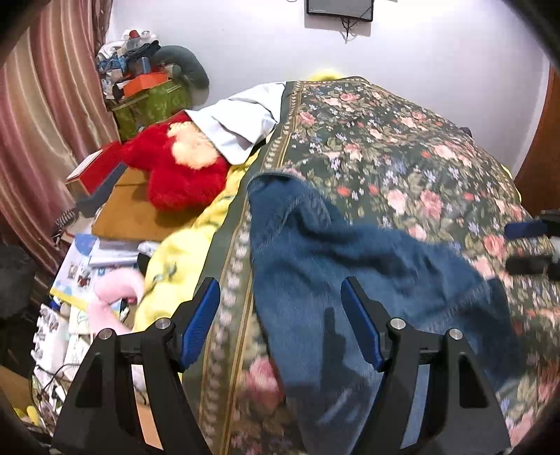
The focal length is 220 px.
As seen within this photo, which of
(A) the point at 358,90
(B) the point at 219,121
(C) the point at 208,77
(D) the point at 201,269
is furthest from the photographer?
(C) the point at 208,77

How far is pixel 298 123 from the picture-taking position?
0.494 m

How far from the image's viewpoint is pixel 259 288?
6.81 inches

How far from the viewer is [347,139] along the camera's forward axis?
0.473 metres

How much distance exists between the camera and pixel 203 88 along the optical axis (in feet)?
4.218

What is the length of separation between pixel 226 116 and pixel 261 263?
451 millimetres

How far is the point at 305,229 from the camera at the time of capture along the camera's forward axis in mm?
178

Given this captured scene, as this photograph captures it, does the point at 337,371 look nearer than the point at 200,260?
Yes

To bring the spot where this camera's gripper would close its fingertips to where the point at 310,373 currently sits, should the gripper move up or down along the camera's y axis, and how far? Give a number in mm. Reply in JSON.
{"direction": "down", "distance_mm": 72}

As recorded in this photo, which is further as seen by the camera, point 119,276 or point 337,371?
point 119,276

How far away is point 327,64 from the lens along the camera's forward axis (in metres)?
1.098

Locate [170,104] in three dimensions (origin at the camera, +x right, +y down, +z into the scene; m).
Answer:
(-0.711, -0.782, 1.097)

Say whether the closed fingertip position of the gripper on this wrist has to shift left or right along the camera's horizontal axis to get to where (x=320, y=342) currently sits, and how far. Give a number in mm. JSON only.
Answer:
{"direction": "right", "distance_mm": 30}

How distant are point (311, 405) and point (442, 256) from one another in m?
0.185

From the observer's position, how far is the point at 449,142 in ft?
1.271

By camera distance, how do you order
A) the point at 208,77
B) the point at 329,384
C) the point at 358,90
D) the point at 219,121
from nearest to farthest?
the point at 329,384, the point at 219,121, the point at 358,90, the point at 208,77

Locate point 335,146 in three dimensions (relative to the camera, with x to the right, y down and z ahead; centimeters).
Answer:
(12.4, -17.9, 45.4)

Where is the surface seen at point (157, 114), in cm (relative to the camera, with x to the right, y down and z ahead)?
(-75.4, -68.6, 103.5)

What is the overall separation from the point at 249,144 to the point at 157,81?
107.8 centimetres

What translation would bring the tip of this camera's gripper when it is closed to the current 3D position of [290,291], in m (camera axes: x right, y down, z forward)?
(0.008, 0.017, 0.035)

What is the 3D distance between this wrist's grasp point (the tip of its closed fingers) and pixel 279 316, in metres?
0.044

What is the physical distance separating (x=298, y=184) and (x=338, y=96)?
552mm

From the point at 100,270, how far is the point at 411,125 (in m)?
0.984

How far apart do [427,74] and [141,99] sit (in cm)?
189.0

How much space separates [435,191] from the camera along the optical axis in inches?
12.67

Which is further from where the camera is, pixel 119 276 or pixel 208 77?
pixel 208 77

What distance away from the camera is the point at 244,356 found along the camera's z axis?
17.3 centimetres
